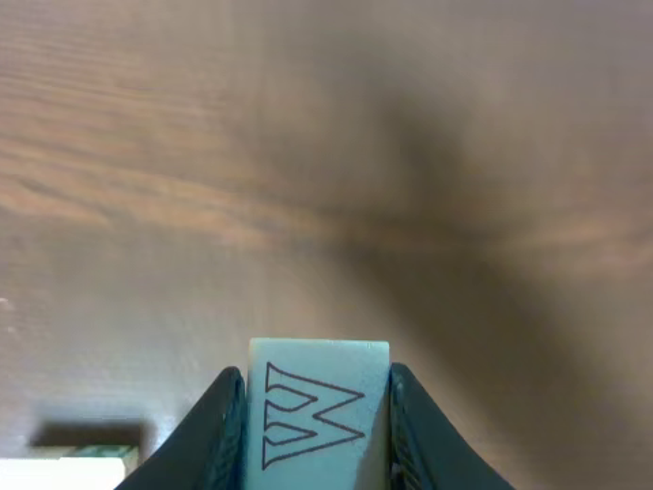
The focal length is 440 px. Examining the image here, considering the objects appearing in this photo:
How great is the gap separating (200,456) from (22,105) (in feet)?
0.972

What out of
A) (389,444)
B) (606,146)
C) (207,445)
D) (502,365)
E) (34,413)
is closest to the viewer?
(207,445)

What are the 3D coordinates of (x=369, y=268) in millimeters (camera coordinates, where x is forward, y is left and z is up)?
(276, -26, -15)

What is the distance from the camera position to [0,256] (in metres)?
0.247

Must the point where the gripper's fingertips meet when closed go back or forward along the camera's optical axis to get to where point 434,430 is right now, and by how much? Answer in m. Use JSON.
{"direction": "back", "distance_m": 0.025}

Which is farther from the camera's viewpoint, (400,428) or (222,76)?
(222,76)

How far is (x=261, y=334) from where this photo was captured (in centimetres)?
25.8

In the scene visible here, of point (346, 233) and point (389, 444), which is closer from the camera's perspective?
point (389, 444)

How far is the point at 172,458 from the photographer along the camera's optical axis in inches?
2.35

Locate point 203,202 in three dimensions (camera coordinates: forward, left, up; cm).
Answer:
(27.1, 7.7, 2.7)

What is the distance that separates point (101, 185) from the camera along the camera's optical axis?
0.868 feet

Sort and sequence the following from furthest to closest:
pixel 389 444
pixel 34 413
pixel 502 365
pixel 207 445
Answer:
pixel 502 365 > pixel 34 413 > pixel 389 444 > pixel 207 445

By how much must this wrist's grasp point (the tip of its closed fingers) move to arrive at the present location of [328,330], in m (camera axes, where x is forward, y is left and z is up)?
(0.169, -0.005, -0.016)

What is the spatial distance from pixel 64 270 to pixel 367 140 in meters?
0.204

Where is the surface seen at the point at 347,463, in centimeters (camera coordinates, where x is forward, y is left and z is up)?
(8.4, -0.4, -4.2)

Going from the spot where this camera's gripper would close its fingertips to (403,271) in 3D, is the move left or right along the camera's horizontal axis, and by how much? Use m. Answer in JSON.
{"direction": "right", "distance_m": 0.052}

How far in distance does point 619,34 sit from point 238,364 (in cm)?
37.3

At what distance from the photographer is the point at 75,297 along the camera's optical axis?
0.248 m

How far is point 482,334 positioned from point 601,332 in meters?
0.080

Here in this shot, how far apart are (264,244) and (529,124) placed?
0.206 metres

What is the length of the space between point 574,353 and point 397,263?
0.408 feet

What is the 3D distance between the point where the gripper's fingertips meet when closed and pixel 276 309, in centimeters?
16.9

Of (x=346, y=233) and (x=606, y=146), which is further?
(x=606, y=146)

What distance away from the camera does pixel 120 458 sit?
8.26 inches

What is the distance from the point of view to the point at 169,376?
0.804ft

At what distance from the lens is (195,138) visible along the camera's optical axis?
0.918 feet

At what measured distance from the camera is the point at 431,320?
0.273 meters
